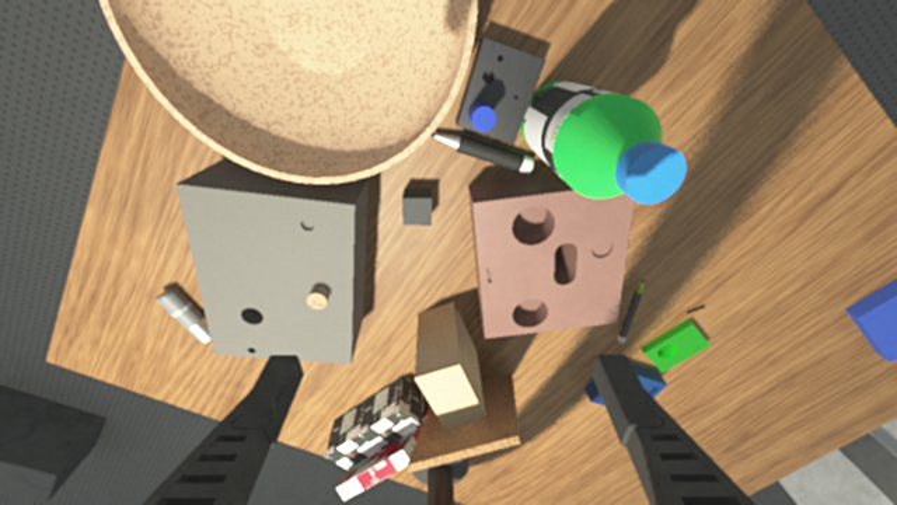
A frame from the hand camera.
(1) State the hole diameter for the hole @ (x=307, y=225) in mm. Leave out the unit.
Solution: 11
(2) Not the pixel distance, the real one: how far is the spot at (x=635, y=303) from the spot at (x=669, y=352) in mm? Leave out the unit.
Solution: 112
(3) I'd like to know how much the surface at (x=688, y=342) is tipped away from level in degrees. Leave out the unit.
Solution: 0
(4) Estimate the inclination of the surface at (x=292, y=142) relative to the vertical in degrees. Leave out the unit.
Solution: 44
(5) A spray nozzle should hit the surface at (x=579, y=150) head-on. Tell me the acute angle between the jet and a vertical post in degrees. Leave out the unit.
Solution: 61
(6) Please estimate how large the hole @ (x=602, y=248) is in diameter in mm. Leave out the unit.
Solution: 20
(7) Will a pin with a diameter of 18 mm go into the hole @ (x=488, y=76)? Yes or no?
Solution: No.
